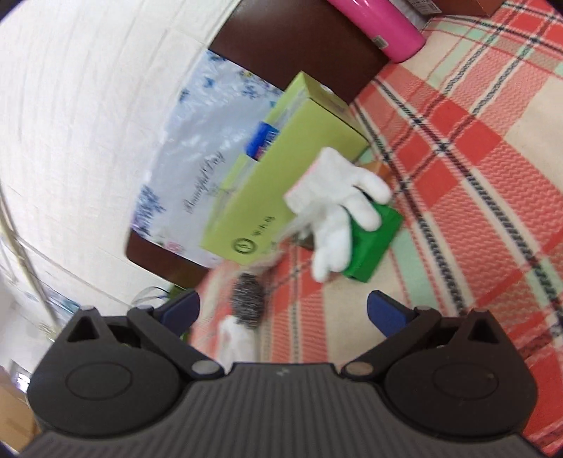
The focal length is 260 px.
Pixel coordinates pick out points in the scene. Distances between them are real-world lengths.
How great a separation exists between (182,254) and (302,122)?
52.3 centimetres

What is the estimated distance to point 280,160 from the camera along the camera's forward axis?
11.34 inches

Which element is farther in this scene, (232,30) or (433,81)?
(232,30)

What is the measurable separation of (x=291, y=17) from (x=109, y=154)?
472mm

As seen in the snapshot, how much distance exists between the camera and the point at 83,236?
0.681 metres

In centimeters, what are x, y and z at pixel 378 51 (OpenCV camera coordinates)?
(14.9, -27.7, 32.0)

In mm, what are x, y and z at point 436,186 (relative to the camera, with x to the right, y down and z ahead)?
(118, -33, 175)

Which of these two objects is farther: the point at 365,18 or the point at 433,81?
the point at 365,18

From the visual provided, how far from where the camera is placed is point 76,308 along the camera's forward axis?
1.095 metres

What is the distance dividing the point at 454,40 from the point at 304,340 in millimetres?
363

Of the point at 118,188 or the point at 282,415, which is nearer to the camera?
the point at 282,415

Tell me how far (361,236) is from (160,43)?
0.449m

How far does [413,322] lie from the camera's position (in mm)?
77

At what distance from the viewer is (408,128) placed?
0.227 metres

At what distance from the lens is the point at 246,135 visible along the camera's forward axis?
434mm

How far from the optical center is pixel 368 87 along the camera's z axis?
1.105 ft

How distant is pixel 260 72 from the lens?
36.1cm

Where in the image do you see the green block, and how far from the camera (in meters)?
(373, 243), 0.191 meters
